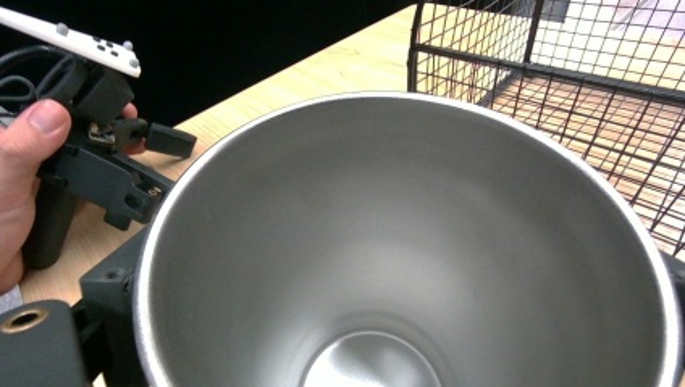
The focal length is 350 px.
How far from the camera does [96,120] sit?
0.717ft

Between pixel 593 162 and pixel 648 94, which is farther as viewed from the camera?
pixel 593 162

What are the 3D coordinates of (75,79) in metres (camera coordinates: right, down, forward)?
(-0.153, -0.065, 0.200)

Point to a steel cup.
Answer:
[404,242]

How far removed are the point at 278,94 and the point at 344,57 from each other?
0.355 feet

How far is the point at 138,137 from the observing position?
11.31 inches

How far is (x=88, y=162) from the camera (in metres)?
0.20

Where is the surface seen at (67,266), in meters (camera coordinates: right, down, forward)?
(-0.203, 0.055, 0.257)

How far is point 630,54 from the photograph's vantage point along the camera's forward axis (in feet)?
1.19

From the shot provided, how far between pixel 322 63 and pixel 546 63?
10.01 inches

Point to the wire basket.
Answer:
(584, 89)

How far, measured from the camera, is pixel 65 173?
0.672 feet

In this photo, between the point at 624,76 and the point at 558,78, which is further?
the point at 624,76

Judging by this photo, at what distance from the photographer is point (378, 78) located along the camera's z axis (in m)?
0.40

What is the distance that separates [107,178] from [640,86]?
274mm

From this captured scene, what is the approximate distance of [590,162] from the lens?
0.26 metres

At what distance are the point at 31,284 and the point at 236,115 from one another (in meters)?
0.23

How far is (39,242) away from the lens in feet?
0.80

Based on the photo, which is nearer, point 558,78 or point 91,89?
point 558,78
